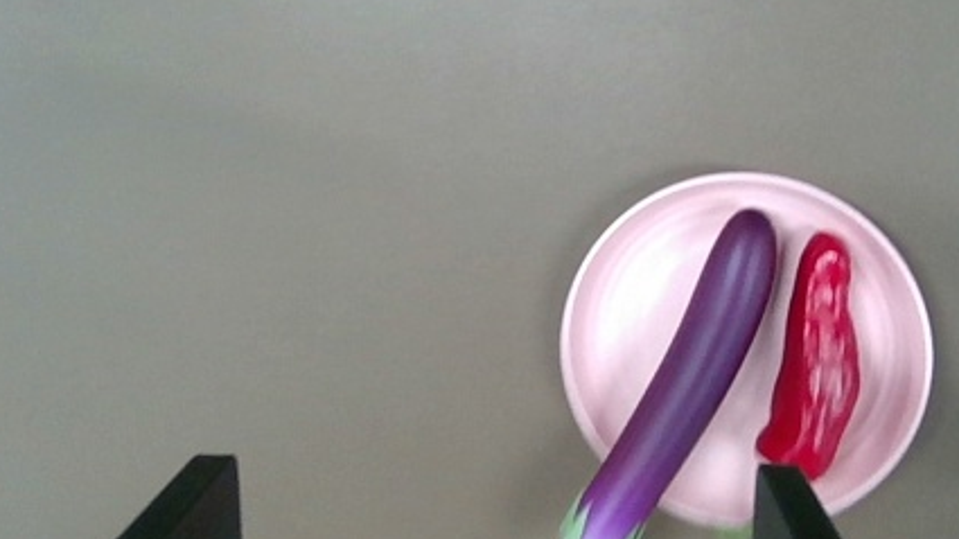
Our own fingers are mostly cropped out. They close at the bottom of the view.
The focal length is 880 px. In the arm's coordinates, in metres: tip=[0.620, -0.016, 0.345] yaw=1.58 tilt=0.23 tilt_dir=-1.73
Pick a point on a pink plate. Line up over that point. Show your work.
Pink plate: at (639, 274)
Where the gripper would land: (669, 260)
Offset right in the image ≈ -0.017 m
Offset up in the image ≈ -0.008 m
Image right, in the arm's axes = (cos(yaw), sin(yaw)) = (cos(1.58), sin(1.58)) = (-0.009, 1.000)
Image up, in the arm's axes = (-sin(yaw), cos(yaw)) = (-1.000, -0.009)
Move = offset right × image right + offset up × image up = -0.017 × (-0.009, 1.000) + (-0.008) × (-1.000, -0.009) = (0.008, -0.017) m
New position = tip + move = (0.620, -0.016) + (0.008, -0.017) = (0.628, -0.033) m
Distance to move = √(0.008² + (-0.017)²) = 0.019 m
Lined up already (within 0.02 m)? 0.019 < 0.02, so yes
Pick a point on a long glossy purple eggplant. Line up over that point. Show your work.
Long glossy purple eggplant: at (709, 348)
Where the gripper would land: (669, 260)
Offset right in the image ≈ 0.025 m
Offset up in the image ≈ -0.037 m
Image right, in the arm's axes = (cos(yaw), sin(yaw)) = (cos(1.58), sin(1.58)) = (-0.009, 1.000)
Image up, in the arm's axes = (-sin(yaw), cos(yaw)) = (-1.000, -0.009)
Move = offset right × image right + offset up × image up = 0.025 × (-0.009, 1.000) + (-0.037) × (-1.000, -0.009) = (0.037, 0.025) m
New position = tip + move = (0.620, -0.016) + (0.037, 0.025) = (0.657, 0.009) m
Distance to move = √(0.037² + 0.025²) = 0.045 m
Lined up already (within 0.02 m)? 0.045 ≥ 0.02, so no
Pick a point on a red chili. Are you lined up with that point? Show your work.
Red chili: at (820, 382)
Where the gripper would land: (669, 260)
Offset right in the image ≈ 0.080 m
Offset up in the image ≈ -0.058 m
Image right, in the arm's axes = (cos(yaw), sin(yaw)) = (cos(1.58), sin(1.58)) = (-0.009, 1.000)
Image up, in the arm's axes = (-sin(yaw), cos(yaw)) = (-1.000, -0.009)
Move = offset right × image right + offset up × image up = 0.080 × (-0.009, 1.000) + (-0.058) × (-1.000, -0.009) = (0.057, 0.081) m
New position = tip + move = (0.620, -0.016) + (0.057, 0.081) = (0.677, 0.065) m
Distance to move = √(0.057² + 0.081²) = 0.099 m
Lined up (within 0.02 m)? 0.099 ≥ 0.02, so no
